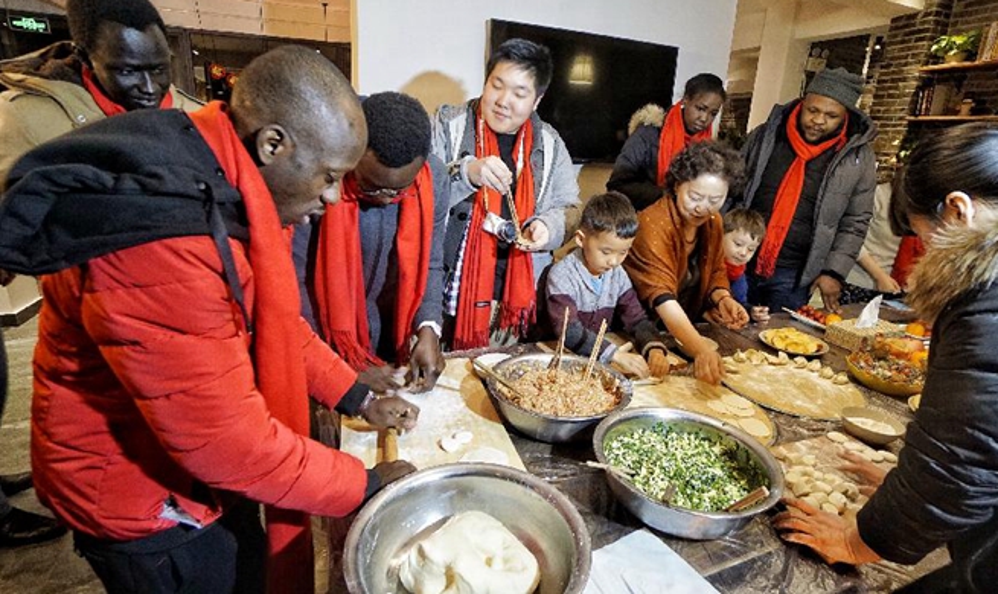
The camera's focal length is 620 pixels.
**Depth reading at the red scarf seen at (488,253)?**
About 2.11m

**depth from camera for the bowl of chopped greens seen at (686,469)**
About 1.22m

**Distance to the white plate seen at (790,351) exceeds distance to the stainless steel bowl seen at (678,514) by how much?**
About 0.87m

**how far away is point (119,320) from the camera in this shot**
About 0.81m

